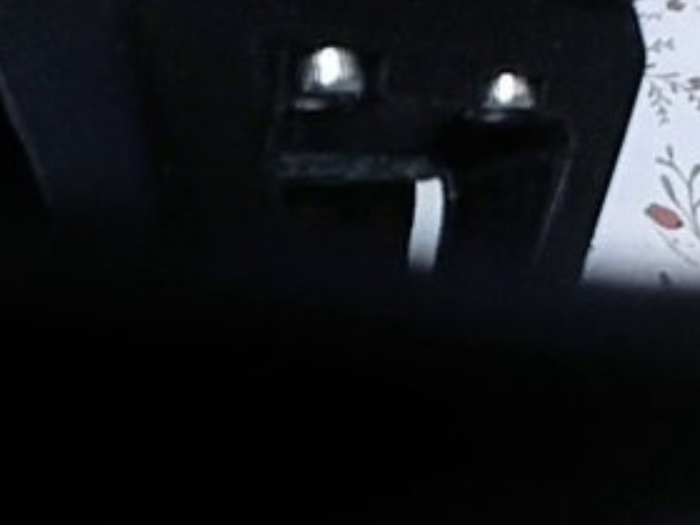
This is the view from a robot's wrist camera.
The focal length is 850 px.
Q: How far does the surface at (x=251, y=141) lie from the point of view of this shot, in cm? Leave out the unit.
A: 6.2
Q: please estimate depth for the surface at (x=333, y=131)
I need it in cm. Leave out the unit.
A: 7.6
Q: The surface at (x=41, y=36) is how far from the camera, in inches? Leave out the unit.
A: 2.3
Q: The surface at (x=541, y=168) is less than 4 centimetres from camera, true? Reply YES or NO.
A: NO
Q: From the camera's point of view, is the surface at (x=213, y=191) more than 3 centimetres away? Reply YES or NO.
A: YES
